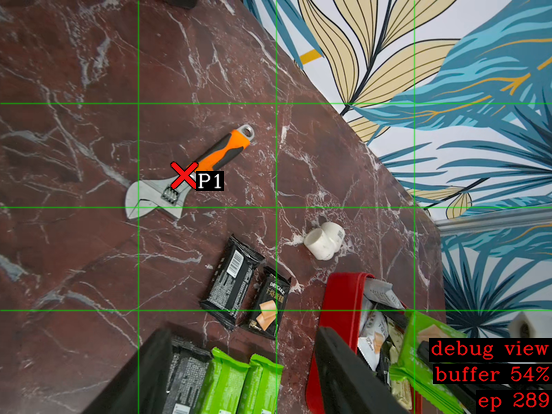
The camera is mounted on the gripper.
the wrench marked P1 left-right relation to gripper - Left.
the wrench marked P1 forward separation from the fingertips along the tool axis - 185mm.
